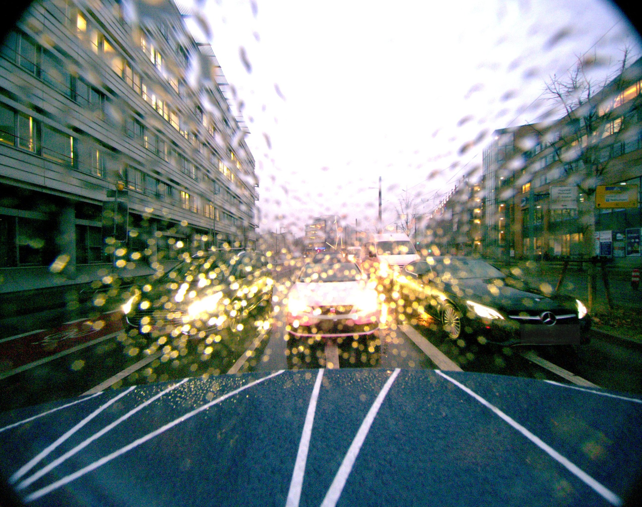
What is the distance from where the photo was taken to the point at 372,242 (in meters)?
11.6

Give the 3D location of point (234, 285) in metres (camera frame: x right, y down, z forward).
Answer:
(-1.90, 0.65, 4.91)

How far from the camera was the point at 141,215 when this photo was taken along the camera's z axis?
15.2 meters

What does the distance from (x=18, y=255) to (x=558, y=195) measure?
36.3 m

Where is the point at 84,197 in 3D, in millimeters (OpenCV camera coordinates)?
(-11851, -2915, 11255)

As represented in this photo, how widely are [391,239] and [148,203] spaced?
16448mm

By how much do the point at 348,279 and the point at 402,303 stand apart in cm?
165

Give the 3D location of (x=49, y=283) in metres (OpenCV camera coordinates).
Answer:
(-12.31, 1.24, 10.17)

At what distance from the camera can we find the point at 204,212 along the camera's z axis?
942 inches

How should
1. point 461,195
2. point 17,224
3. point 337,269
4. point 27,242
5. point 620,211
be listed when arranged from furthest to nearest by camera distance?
point 461,195
point 620,211
point 27,242
point 17,224
point 337,269

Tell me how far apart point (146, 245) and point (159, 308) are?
674 inches

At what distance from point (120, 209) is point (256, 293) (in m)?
9.82

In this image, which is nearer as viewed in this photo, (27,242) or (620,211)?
(27,242)

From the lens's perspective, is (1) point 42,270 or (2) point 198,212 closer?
(1) point 42,270

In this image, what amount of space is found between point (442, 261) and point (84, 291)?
40.5m

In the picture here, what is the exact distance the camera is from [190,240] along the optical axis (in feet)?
74.6

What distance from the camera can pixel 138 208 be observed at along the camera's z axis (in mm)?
14782

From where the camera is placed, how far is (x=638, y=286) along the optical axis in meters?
10.9

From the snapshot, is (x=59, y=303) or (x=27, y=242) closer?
(x=59, y=303)

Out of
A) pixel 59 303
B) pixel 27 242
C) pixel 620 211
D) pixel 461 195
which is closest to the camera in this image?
pixel 59 303

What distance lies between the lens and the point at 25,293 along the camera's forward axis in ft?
30.0

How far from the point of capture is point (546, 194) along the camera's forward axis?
67.6 feet

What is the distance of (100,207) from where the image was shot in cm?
1222
